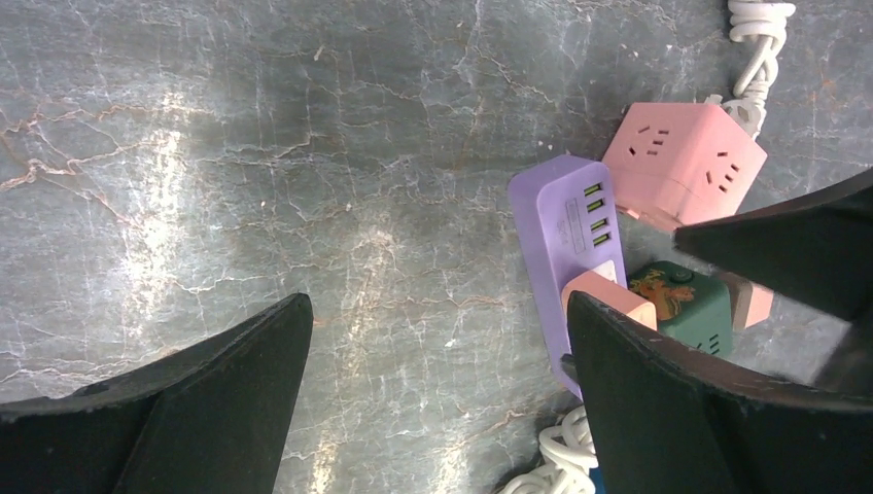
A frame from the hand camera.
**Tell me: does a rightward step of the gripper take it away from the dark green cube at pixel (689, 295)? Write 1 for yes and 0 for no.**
0

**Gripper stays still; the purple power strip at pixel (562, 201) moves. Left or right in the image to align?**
Left

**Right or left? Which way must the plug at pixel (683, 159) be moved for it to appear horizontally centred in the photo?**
Left

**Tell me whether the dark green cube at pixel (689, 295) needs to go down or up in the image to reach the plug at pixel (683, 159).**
Up

